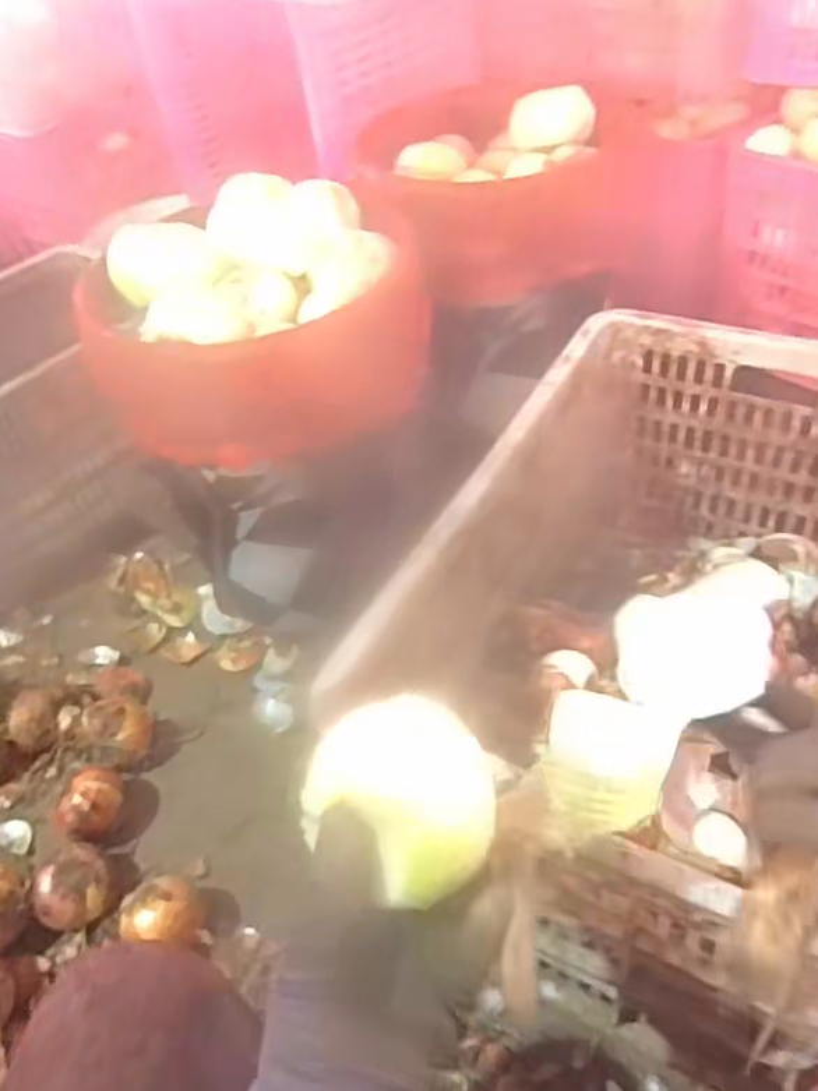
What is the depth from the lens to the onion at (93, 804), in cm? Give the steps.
Edge pixels: (91, 766), (91, 843)
Physical span across the view ≈ 8.2 cm
Apparent span = 843 - 766 = 77 px
Focal length ≈ 850 px
Distance = focal length · physical span / apparent span = 850 · 8.2 / 77 = 90.5 cm
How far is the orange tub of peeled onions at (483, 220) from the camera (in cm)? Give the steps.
Edge pixels: (354, 159), (642, 159)
Physical span across the view ≈ 33.2 cm
Apparent span = 642 - 354 = 288 px
Distance = focal length · physical span / apparent span = 850 · 33.2 / 288 = 98.0 cm
